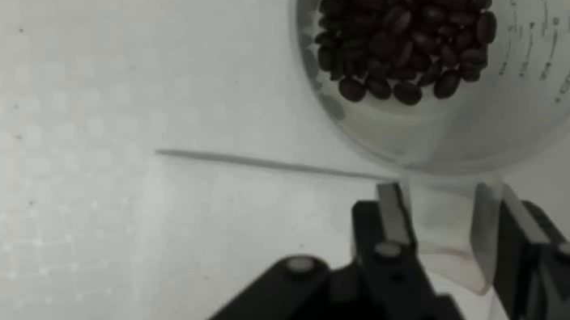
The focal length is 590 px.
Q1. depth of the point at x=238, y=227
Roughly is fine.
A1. approximately 243 mm

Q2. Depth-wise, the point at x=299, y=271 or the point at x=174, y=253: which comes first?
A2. the point at x=299, y=271

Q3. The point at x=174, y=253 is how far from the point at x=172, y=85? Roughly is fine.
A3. approximately 68 mm

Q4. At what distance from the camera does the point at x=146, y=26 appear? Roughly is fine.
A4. approximately 233 mm

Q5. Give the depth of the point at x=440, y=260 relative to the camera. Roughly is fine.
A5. approximately 167 mm

